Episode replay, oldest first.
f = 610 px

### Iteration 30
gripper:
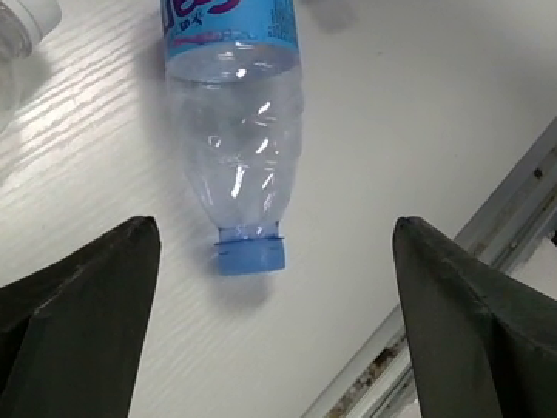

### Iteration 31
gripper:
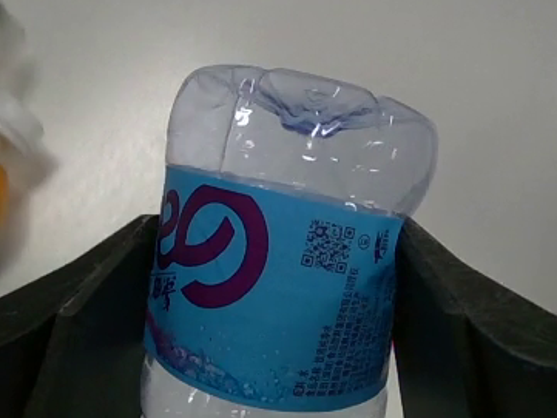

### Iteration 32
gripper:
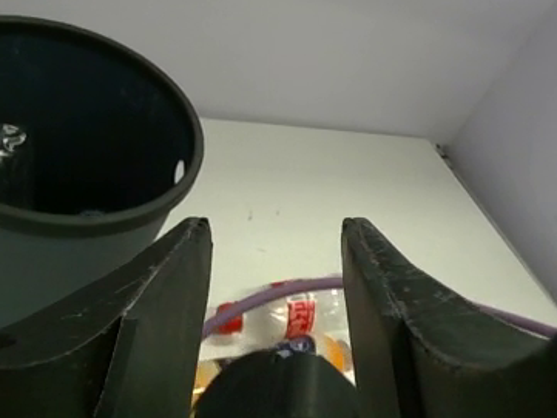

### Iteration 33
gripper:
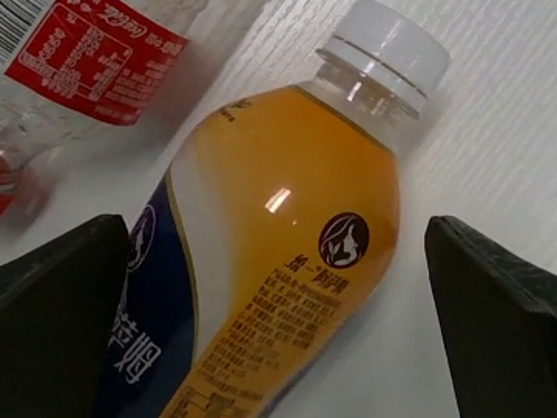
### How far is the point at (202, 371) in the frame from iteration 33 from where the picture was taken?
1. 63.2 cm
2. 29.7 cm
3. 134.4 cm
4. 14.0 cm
4.

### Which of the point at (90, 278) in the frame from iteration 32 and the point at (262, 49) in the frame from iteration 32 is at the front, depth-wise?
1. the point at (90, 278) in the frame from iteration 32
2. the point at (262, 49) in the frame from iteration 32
1.

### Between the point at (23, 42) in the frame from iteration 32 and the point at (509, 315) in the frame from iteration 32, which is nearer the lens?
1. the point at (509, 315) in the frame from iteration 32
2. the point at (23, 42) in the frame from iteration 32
2.

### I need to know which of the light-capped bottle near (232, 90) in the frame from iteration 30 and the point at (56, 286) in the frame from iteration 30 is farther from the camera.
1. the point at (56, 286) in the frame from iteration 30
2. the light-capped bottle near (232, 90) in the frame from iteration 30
2.

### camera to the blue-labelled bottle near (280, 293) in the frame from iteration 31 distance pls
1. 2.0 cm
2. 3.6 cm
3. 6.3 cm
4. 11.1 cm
4.

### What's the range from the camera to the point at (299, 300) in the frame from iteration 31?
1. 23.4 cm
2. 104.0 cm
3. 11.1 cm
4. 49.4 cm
3.

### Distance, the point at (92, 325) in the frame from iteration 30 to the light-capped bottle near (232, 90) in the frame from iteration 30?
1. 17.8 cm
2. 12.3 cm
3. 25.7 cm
1.

